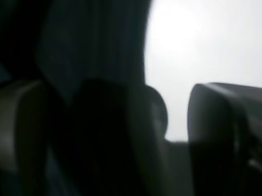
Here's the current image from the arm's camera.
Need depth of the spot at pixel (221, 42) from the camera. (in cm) About 12.0cm.
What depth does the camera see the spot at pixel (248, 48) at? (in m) About 0.117m.
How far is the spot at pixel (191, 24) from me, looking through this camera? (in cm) About 11.7cm.
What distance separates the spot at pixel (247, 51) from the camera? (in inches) About 4.6in.
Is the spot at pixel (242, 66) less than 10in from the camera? Yes.
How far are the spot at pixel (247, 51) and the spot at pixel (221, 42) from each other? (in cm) About 0.9cm.
